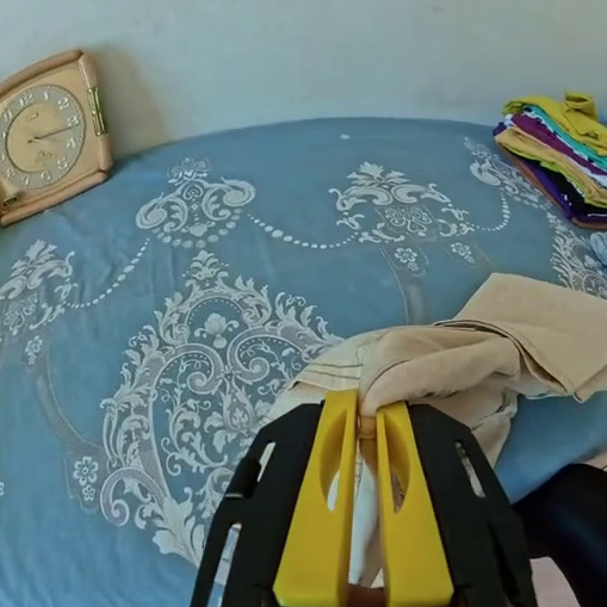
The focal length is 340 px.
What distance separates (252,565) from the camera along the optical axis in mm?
56

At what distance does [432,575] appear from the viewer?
0.160ft

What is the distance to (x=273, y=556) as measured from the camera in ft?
0.190

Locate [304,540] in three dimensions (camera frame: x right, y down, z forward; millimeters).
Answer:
(-1, 51, 61)

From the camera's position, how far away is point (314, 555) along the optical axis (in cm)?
5.7

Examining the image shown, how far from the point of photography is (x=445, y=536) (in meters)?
0.057

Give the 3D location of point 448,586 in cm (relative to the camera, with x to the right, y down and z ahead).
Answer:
(2.8, 5.5, 4.6)

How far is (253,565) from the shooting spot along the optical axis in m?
0.056

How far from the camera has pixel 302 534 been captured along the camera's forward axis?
63 mm

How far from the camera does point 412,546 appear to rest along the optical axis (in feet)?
0.183

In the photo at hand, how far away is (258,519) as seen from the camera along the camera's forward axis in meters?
0.068
